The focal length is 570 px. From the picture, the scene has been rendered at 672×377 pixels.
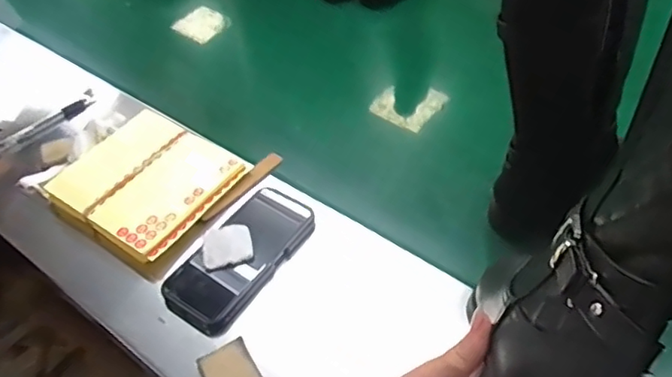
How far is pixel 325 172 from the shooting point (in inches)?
54.71

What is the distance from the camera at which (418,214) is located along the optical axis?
1.425 metres

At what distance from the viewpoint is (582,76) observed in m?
0.475

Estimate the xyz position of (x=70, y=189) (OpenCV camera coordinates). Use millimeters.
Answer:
(-304, 1, 652)

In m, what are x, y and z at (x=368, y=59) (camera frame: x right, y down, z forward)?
(0.071, -0.280, 1.237)

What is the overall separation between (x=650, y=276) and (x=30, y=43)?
268.9 centimetres

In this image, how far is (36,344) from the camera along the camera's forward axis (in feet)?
4.374

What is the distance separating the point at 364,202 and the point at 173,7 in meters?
1.520

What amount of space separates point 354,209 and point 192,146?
793 millimetres

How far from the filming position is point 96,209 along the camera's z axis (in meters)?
0.616

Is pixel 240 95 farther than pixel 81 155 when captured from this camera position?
Yes

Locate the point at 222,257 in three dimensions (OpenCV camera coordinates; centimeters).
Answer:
(-11.5, 7.1, 58.2)

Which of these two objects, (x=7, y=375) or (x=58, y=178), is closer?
(x=58, y=178)

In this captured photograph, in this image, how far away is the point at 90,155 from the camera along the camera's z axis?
0.679 metres

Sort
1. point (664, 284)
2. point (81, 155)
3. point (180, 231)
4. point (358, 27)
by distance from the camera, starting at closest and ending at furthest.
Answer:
point (664, 284)
point (180, 231)
point (81, 155)
point (358, 27)

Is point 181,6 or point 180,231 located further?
point 181,6

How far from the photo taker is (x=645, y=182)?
0.825ft

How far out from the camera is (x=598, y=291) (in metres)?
0.255

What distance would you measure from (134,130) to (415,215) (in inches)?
34.07

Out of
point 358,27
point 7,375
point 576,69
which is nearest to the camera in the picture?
point 576,69

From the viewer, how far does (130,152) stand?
0.675m

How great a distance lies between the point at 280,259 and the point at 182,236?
0.366ft

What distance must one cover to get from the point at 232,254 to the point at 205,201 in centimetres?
8.0
